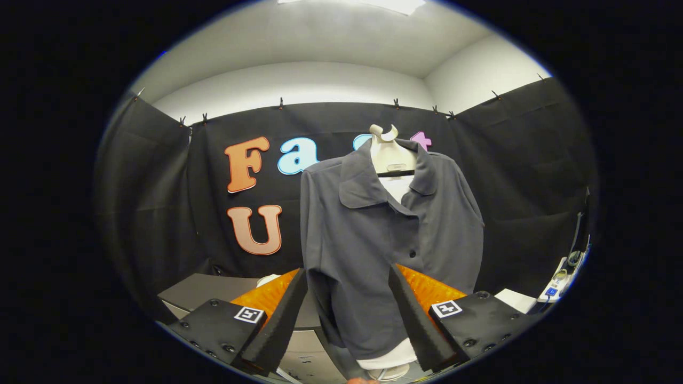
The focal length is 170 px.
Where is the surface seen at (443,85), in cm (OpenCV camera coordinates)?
(112.8, -150.6, 134.5)

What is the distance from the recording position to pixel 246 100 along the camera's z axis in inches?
42.85

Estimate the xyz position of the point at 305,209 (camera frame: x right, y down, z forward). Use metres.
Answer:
(-0.082, 0.025, 0.348)

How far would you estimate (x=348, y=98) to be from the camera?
1.282 m

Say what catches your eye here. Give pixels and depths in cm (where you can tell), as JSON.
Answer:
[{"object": "white undershirt", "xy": [396, 186], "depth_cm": 36.5}, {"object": "pale mannequin-style hanger", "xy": [392, 154]}, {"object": "white sheet", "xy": [514, 300]}, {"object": "dark grey button-up shirt", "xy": [374, 234], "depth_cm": 34.4}]

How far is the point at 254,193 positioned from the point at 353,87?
138.2 cm

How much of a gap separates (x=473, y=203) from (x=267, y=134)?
112.9 centimetres

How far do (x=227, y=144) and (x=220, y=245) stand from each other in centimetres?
76.5

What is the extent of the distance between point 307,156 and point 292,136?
0.616 ft

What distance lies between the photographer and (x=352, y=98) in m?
1.290

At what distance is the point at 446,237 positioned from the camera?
0.362 m

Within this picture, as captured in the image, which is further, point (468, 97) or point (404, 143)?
point (468, 97)

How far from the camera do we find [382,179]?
372 mm

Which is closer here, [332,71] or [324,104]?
[324,104]

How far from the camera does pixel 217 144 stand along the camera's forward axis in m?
0.877

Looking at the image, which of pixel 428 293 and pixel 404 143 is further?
pixel 404 143

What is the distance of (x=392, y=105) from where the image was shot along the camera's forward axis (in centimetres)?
114.4

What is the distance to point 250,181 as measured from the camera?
0.918 metres
